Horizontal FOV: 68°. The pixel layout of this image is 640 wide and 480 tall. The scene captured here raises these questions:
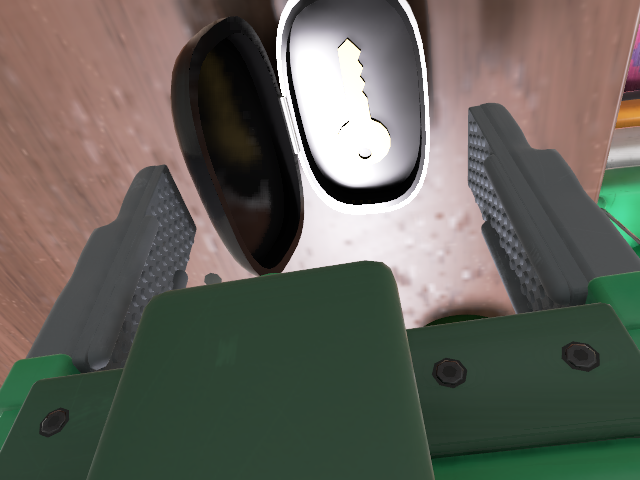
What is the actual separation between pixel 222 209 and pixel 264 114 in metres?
0.050

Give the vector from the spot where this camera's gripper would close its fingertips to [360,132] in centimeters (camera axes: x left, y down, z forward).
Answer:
(-1.6, -2.1, 3.4)

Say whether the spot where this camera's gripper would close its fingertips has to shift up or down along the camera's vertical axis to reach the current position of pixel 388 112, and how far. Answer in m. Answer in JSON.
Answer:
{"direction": "up", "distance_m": 0.028}

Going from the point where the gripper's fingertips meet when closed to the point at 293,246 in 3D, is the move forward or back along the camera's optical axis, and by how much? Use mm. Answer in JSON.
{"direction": "forward", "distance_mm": 42}

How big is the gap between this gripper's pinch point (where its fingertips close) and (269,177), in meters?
0.039

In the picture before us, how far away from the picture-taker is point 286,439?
0.042m

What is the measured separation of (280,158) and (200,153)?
0.059 meters

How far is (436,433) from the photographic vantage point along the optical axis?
0.061m

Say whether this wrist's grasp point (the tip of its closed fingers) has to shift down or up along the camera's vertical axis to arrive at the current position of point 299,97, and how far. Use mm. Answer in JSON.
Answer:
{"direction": "up", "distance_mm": 33}

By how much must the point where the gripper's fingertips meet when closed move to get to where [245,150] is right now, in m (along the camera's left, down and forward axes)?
(0.027, -0.010, 0.015)

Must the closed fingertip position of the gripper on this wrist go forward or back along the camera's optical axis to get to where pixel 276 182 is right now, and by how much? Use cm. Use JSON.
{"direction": "forward", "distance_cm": 3.9}

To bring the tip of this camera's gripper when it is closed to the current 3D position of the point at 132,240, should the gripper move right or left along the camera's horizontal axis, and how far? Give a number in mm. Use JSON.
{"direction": "left", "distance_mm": 49}

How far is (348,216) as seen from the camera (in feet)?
0.759

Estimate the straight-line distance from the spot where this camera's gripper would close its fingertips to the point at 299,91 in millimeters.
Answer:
45

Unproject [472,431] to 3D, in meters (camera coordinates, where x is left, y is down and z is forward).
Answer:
(-0.019, 0.024, 0.061)

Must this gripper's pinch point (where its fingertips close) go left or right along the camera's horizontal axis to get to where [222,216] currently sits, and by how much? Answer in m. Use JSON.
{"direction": "left", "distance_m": 0.031}

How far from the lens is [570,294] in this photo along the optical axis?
3.43 inches

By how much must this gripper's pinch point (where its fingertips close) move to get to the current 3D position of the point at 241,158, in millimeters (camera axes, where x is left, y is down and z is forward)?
(28, -7, 13)

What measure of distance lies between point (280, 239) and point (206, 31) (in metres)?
0.089

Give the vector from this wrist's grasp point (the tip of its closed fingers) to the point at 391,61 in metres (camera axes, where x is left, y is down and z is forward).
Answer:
(-0.026, -0.043, 0.016)
